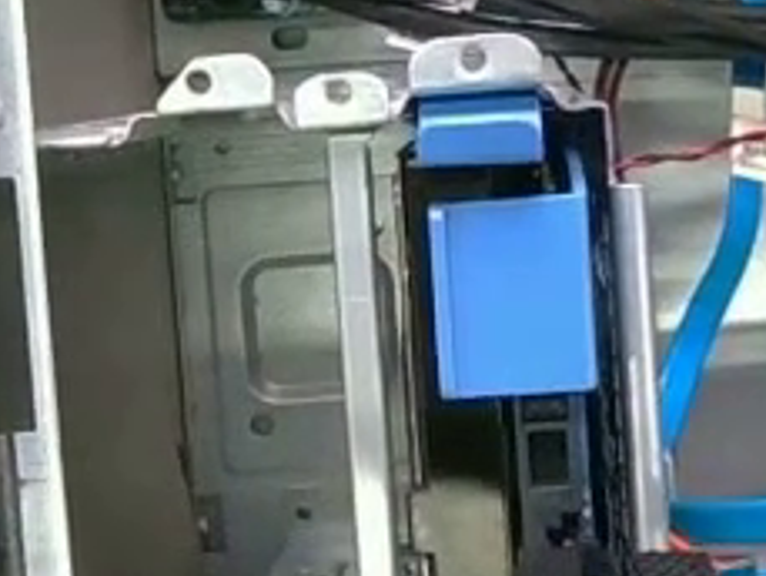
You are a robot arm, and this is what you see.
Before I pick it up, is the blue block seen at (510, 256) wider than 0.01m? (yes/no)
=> yes
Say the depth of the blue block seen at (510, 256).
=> 176mm
